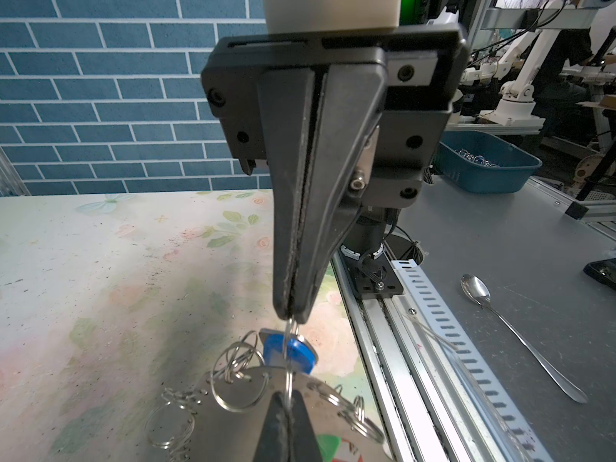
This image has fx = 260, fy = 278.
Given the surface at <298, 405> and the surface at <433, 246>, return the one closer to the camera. The surface at <298, 405>.
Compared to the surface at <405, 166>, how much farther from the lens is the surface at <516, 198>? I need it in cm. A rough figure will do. ~51 cm.
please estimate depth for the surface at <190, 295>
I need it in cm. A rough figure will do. ~35 cm.
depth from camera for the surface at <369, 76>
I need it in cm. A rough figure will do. ~9 cm.
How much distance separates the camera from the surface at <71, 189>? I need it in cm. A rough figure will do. ~62 cm.
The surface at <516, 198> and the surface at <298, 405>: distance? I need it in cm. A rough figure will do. ~74 cm.
